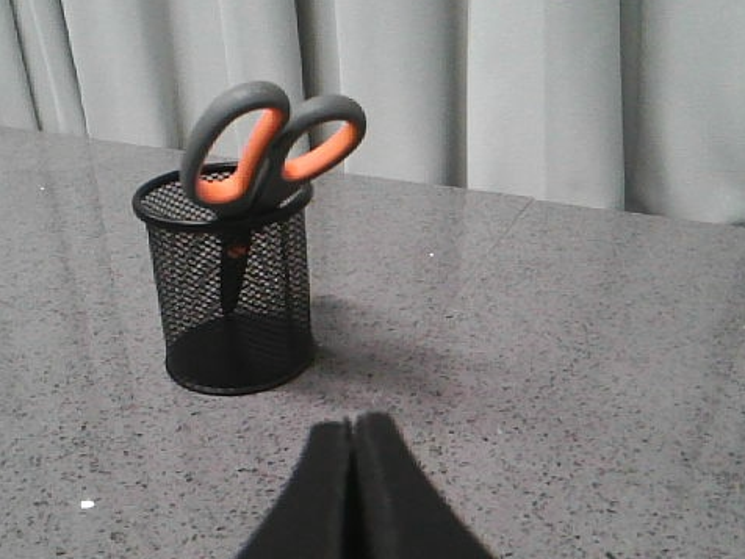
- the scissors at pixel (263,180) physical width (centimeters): 7.8
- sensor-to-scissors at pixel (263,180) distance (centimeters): 34.0
